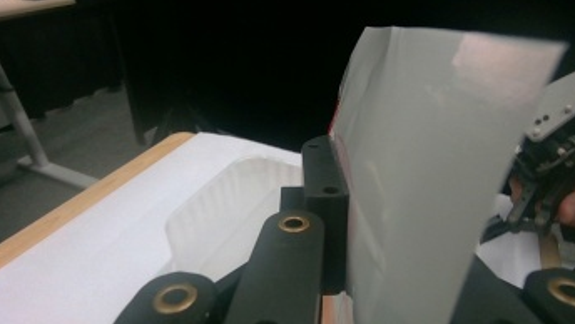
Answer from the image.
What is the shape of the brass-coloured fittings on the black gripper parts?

They are circular rings.

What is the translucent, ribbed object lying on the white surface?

It is a shallow plastic tray or container.

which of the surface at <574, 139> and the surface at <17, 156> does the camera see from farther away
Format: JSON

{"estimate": "surface at <17, 156>"}

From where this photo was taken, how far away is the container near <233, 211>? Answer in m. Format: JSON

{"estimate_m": 0.371}

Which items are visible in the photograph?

Black gripper parts, a pale glossy packet, a translucent tray, a white surface with a wooden edge, a metal table leg and part of a hand.

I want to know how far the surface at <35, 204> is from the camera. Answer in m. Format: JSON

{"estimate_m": 1.516}

